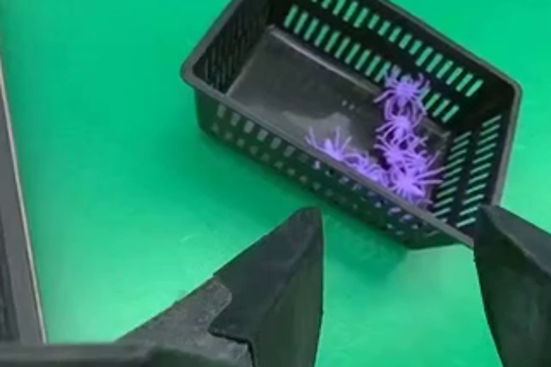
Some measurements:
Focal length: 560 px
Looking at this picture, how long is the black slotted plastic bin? The overall length of the black slotted plastic bin works out to 0.153 metres.
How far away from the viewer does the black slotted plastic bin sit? The estimated depth of the black slotted plastic bin from the camera is 0.319 metres.
